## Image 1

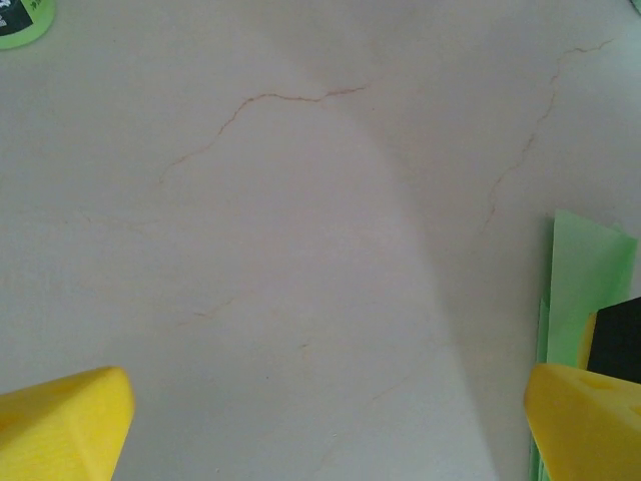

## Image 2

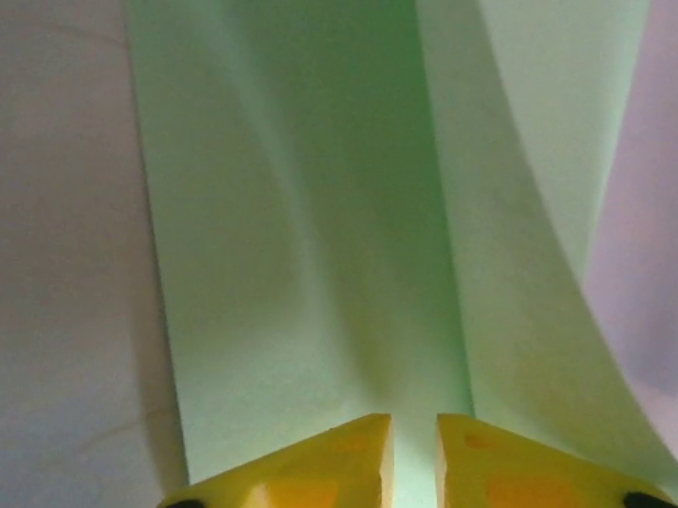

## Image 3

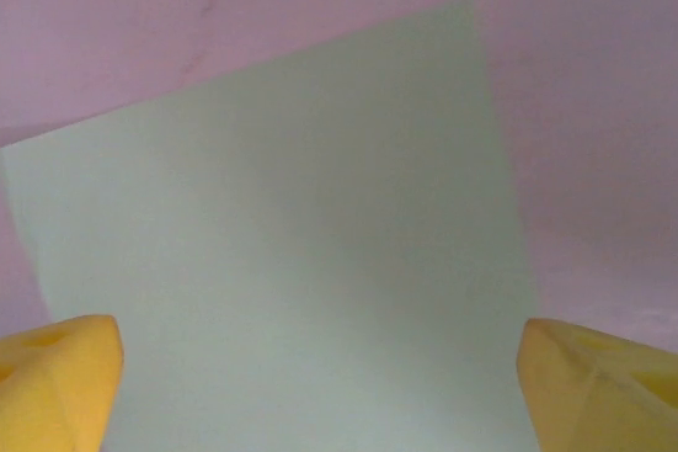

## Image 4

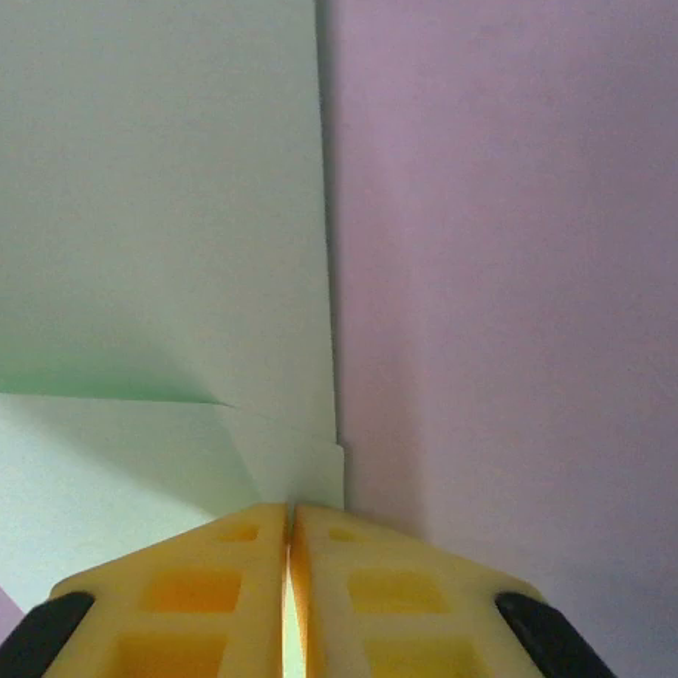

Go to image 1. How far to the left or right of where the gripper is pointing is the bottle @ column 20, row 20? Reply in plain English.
The TCP must translate sideways to align with the bottle @ column 20, row 20, by 12.8 centimeters left.

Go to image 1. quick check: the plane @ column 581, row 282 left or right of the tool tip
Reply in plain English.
Relative to the end effector, the plane @ column 581, row 282 falls on the right.

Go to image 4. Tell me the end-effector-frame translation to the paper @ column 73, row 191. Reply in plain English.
In gripper coordinates, the offset from the fingertips to the paper @ column 73, row 191 is 3.9 centimeters left, 4.8 centimeters up and 2.9 centimeters forward.

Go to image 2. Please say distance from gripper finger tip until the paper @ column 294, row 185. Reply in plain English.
Straight-line range from the fingertips to the paper @ column 294, row 185: 5.0 centimeters.

